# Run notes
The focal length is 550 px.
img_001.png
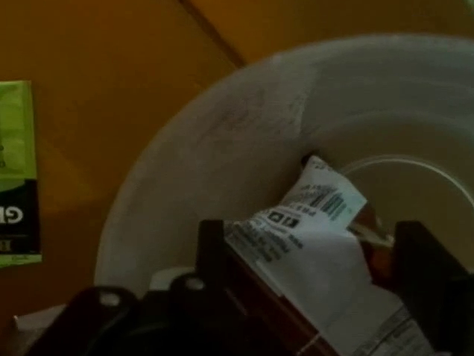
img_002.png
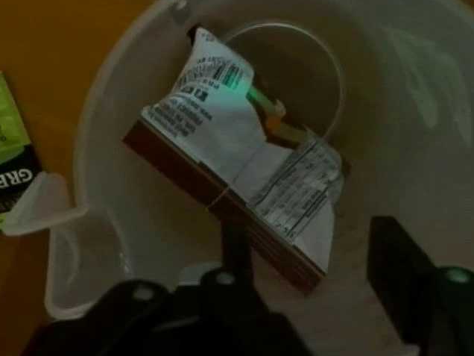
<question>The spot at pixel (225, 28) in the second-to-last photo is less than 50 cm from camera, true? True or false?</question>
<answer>True.</answer>
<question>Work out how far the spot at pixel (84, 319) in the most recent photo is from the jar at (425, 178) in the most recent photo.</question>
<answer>approx 20.0 cm</answer>
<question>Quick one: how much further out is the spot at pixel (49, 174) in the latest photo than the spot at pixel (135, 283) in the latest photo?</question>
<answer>15.5 cm more distance.</answer>
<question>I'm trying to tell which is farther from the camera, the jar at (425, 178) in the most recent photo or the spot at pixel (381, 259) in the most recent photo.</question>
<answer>The jar at (425, 178) in the most recent photo is the farther one.</answer>
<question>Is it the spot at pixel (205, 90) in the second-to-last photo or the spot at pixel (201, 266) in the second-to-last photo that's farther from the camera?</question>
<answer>The farther one is the spot at pixel (205, 90) in the second-to-last photo.</answer>
